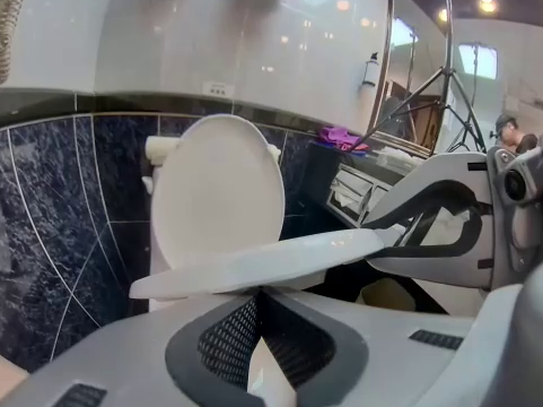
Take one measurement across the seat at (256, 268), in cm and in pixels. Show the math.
Real span ≈ 2.1 cm
Edges: (252, 248), (260, 284)
Span in the image = sqrt((260 - 252)^2 + (284 - 248)^2) = 37 px
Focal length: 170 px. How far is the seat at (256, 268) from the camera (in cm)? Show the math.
Depth = focal length * real span / span in the image = 170 * 2.1 / 37 = 9.6 cm
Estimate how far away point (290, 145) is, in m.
0.673
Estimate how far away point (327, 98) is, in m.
0.626
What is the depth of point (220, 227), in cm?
45.0
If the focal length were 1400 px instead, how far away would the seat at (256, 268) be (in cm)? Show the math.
Depth = focal length * real span / span in the image = 1400 * 2.1 / 37 = 79.5 cm
